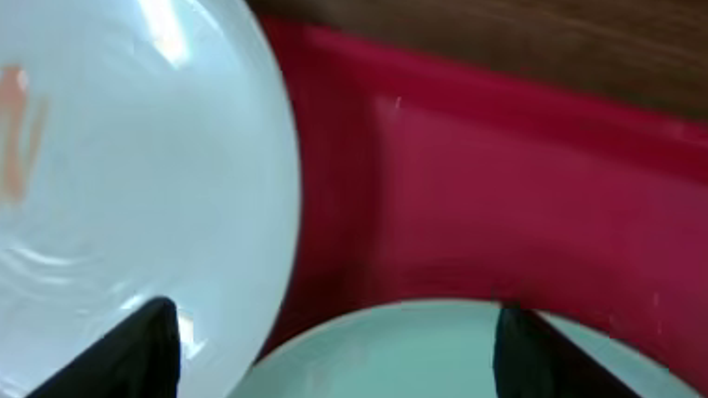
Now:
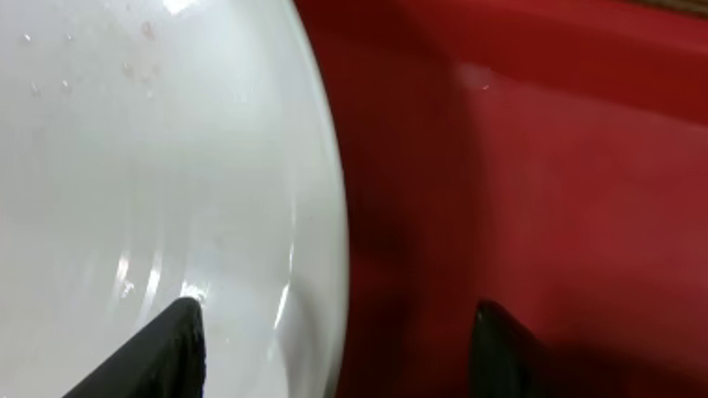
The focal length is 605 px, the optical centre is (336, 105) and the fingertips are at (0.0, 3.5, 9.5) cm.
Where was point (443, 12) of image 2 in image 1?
[362, 66]
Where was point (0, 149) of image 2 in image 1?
[96, 143]
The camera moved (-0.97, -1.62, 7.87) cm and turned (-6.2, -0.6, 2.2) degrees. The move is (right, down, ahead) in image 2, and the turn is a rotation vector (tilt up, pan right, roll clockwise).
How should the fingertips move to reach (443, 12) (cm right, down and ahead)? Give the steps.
In image 1: (362, 66)
Lens distortion: small
With the camera's turn undone = (362, 66) rotated by (6.2, 0.6, -2.2) degrees = (366, -2)
Shift in x = 366 − 443 = -77 px
Pixels from centre = 366 − 336 = 30 px
Depth = (focal length × move right − pixels from centre × move ahead) / shift = (605 × (-0.97) − 30 × 7.87) / (-77) = (-586.85 − 236.1) / (-77) = -822.95 / (-77) = 10.7 cm
Right of the camera = (x − centre x) × depth / focal length = (443 − 336) × 10.7 / 605 = 1.9 cm
Down from the camera = (y − centre y) × depth / focal length = (12 − 105) × 10.7 / 605 = -1.6 cm
Offset = (right, down, depth) − fingertips = (1.9, -1.6, 10.7) − (0.0, 3.5, 9.5) = (1.9, -5.1, 1.2) cm
Is that point where the fingertips would close? no
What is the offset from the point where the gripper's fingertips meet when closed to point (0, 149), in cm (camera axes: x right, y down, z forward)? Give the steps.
In image 1: (96, 143)
Lens distortion: small
With the camera's turn undone = (96, 143) rotated by (6.2, 0.6, -2.2) degrees = (104, 86)
Shift in x = 104 − 0 = 104 px
Pixels from centre = 104 − 336 = -232 px
Depth = (focal length × move right − pixels from centre × move ahead) / shift = (605 × (-0.97) − (-232) × 7.87) / 104 = (-586.85 − (-1825.84)) / 104 = 1238.99 / 104 = 11.9 cm
Right of the camera = (x − centre x) × depth / focal length = (0 − 336) × 11.9 / 605 = -6.6 cm
Down from the camera = (y − centre y) × depth / focal length = (149 − 105) × 11.9 / 605 = 0.9 cm
Offset = (right, down, depth) − fingertips = (-6.6, 0.9, 11.9) − (0.0, 3.5, 9.5) = (-6.6, -2.6, 2.4) cm
Is that point where the fingertips would close? no
